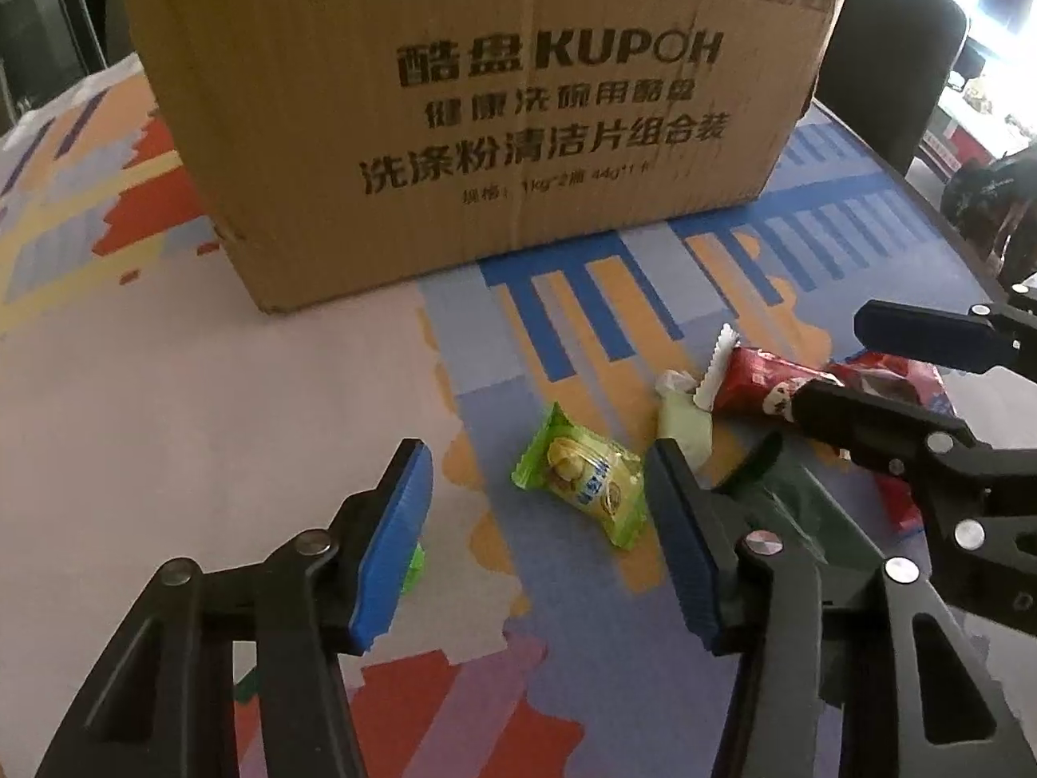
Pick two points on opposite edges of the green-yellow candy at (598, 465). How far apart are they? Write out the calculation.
Physical span: about 2.2 cm
Endpoints: (573, 506), (614, 441)
Span in the image = sqrt((614 - 573)^2 + (506 - 441)^2) = 77 px
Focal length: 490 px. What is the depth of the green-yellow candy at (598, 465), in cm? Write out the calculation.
Distance from the camera = focal length * physical span / span in the image = 490 * 2.2 / 77 = 14.0 cm
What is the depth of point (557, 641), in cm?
11.8
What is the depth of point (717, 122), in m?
0.166
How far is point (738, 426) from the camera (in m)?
0.159
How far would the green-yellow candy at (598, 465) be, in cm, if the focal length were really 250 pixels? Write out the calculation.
Distance from the camera = focal length * physical span / span in the image = 250 * 2.2 / 77 = 7.1 cm
